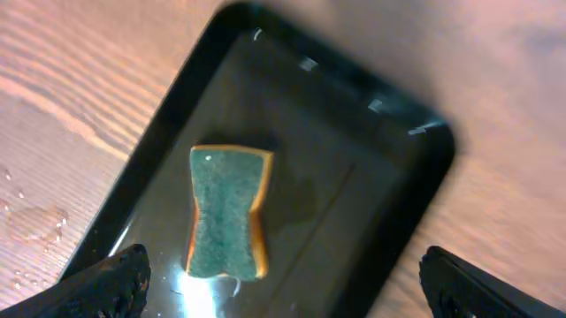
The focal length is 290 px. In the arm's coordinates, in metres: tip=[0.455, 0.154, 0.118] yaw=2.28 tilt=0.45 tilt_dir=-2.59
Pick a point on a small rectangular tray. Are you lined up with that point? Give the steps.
Small rectangular tray: at (371, 177)
Where the gripper would land: (271, 201)
Gap right in the picture ≈ 0.079 m
Gap up in the picture ≈ 0.020 m
Picture right, in the arm's axes = (cos(yaw), sin(yaw)) = (cos(2.28), sin(2.28)) = (-0.651, 0.759)
Picture up, in the arm's axes = (-sin(yaw), cos(yaw)) = (-0.759, -0.651)
Move = gap right × picture right + gap up × picture up = 0.079 × (-0.651, 0.759) + 0.020 × (-0.759, -0.651) = (-0.067, 0.047) m
Target = tip + move = (0.455, 0.154) + (-0.067, 0.047) = (0.388, 0.201) m
Distance to move = √((-0.067)² + 0.047²) = 0.082 m
Lined up (within 0.02 m)? 0.082 ≥ 0.02, so no
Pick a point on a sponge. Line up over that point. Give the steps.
Sponge: at (228, 212)
Where the gripper would land: (271, 201)
Gap right in the picture ≈ -0.029 m
Gap up in the picture ≈ -0.003 m
Picture right, in the arm's axes = (cos(yaw), sin(yaw)) = (cos(2.28), sin(2.28)) = (-0.651, 0.759)
Picture up, in the arm's axes = (-sin(yaw), cos(yaw)) = (-0.759, -0.651)
Move = gap right × picture right + gap up × picture up = -0.029 × (-0.651, 0.759) + (-0.003) × (-0.759, -0.651) = (0.021, -0.020) m
Target = tip + move = (0.455, 0.154) + (0.021, -0.020) = (0.476, 0.134) m
Distance to move = √(0.021² + (-0.020)²) = 0.029 m
Lined up before moving (within 0.02 m)? 0.029 ≥ 0.02, so no
